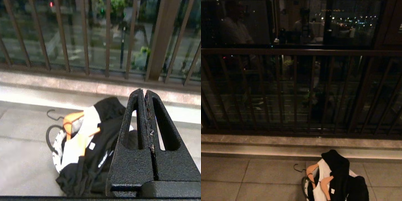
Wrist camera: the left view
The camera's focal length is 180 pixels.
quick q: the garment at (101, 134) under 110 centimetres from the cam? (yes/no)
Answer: Yes.
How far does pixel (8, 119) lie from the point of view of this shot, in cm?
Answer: Pixel (8, 119) appears at a camera distance of 137.1 centimetres.
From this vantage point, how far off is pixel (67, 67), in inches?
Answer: Measured from the camera, pixel (67, 67) is 46.6 inches away.
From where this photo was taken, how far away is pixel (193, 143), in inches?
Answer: In this image, the depth of pixel (193, 143) is roughly 46.5 inches.
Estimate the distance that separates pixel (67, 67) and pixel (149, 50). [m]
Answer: Measured point to point, pixel (67, 67) and pixel (149, 50) are 0.521 metres apart.
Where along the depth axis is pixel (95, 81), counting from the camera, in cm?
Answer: The estimated depth of pixel (95, 81) from the camera is 120.3 centimetres.
